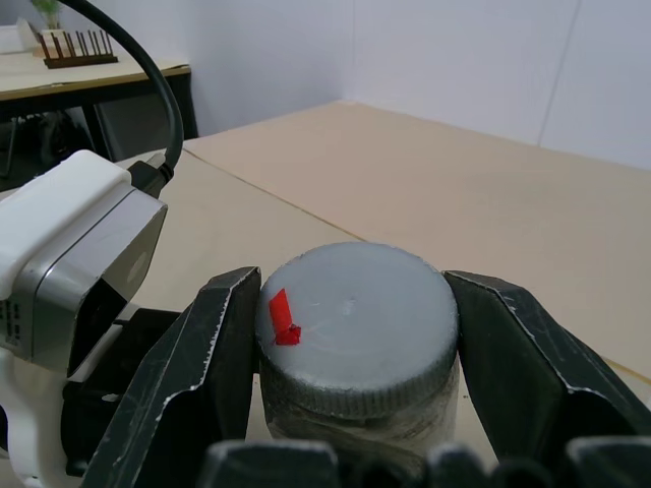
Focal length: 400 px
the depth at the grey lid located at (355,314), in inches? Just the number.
3.4
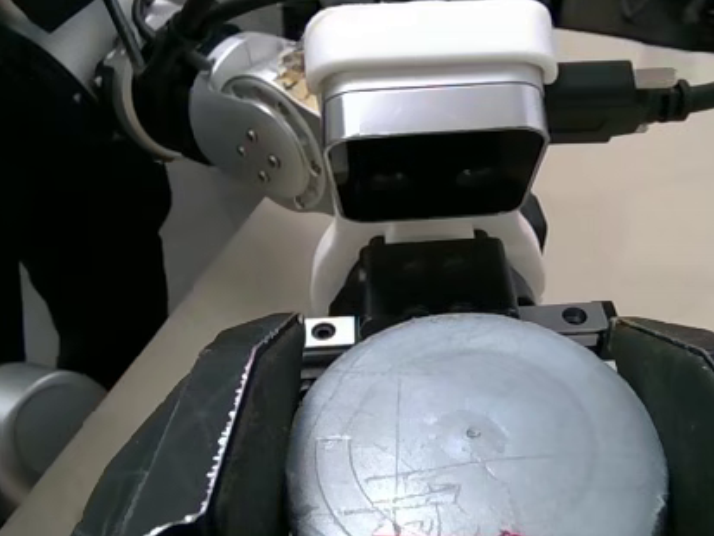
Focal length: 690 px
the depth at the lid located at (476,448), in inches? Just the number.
3.1
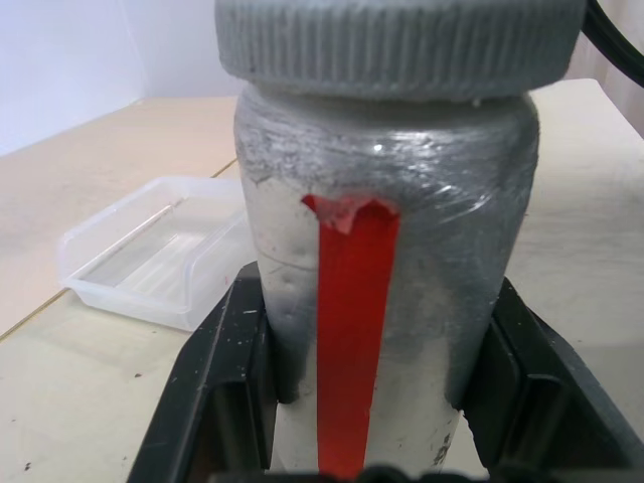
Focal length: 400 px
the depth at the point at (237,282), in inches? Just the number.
3.0
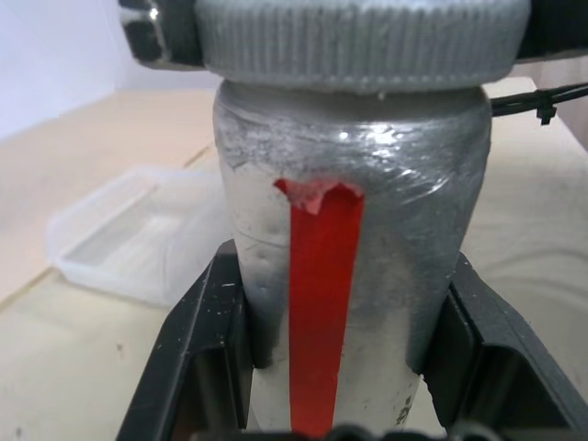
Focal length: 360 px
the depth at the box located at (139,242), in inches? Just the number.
10.9
